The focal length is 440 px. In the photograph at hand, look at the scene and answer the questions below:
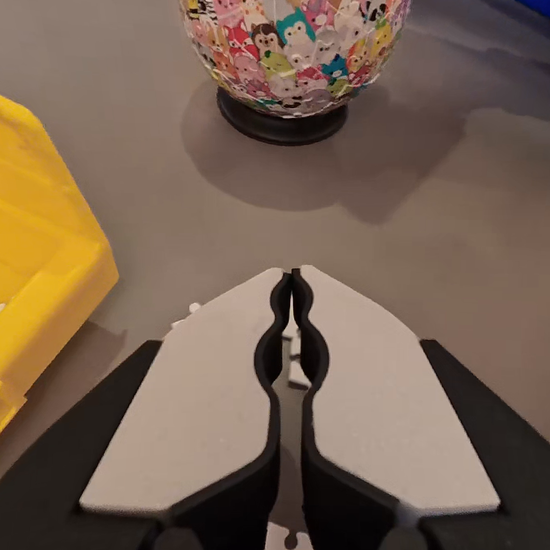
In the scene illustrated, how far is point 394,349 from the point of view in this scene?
0.297 ft

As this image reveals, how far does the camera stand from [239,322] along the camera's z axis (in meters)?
0.101

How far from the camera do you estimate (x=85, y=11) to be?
354 mm

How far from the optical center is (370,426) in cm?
7.3

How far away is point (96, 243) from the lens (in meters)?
0.174

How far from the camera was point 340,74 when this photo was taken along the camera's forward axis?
236 millimetres

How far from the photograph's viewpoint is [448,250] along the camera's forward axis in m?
0.254

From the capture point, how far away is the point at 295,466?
0.600ft

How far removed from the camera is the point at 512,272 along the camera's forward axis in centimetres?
24.9
